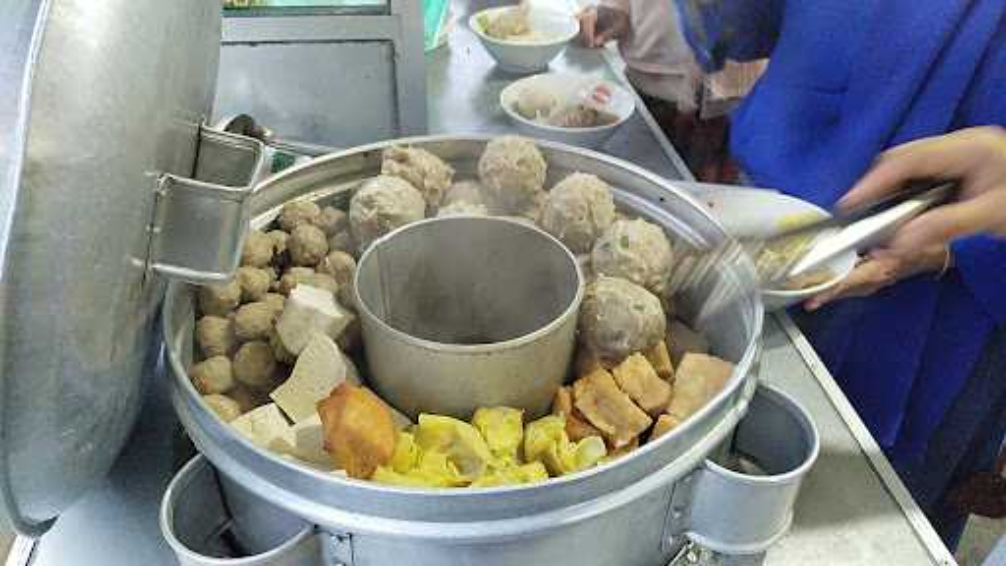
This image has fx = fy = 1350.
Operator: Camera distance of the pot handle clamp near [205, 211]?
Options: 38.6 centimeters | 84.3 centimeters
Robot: 84.3 centimeters
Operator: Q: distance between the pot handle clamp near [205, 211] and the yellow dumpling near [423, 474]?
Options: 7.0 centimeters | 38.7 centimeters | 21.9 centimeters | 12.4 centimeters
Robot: 21.9 centimeters
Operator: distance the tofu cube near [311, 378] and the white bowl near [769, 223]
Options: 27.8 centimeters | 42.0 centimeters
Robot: 42.0 centimeters
